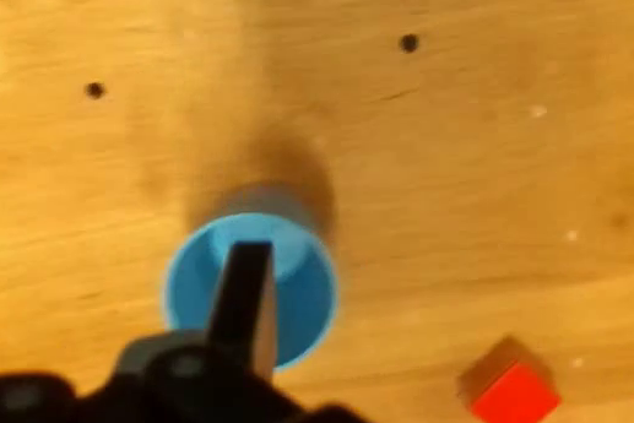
> Looking from the camera, where would a wedge on the blue cup stop it from drifting sideways into the red block at column 514, row 400, right or left?
A: left
B: right
B
> If the blue cup is going to bump into the red block at column 514, row 400 by moving sideways, it has to move which way in the picture, left or right?
A: left
B: right
B
> If the photo is trimmed a little at a time from the top, which of the red block at column 514, row 400 or the blue cup gets cut off first?
A: the red block
B: the blue cup
B
